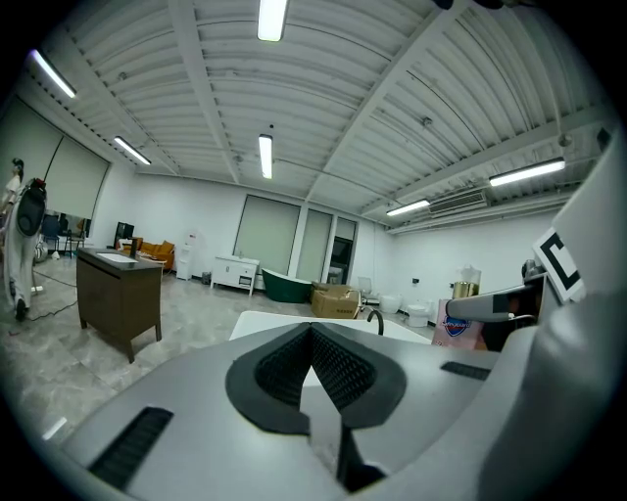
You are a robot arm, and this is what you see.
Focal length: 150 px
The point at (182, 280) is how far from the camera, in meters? 2.85 m, roughly.
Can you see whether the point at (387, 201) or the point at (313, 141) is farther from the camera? The point at (387, 201) is farther.
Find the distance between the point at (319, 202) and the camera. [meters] Estimated at 3.92 m.
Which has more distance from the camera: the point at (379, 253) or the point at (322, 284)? The point at (379, 253) is farther.
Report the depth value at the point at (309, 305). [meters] Depth: 3.33 m.
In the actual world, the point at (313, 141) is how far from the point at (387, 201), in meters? About 2.14 m.
